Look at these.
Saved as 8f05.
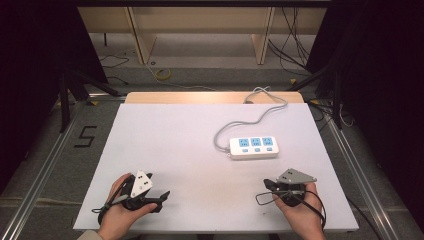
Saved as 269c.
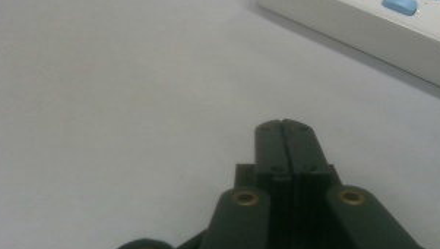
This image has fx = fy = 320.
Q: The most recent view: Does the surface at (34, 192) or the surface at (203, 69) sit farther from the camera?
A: The surface at (203, 69).
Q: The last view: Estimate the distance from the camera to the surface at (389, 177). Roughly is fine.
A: About 15cm.
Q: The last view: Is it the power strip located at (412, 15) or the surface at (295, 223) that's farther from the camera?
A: The power strip located at (412, 15).
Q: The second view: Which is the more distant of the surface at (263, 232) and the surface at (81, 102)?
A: The surface at (81, 102).
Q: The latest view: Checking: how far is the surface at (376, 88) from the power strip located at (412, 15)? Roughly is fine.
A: About 4cm.
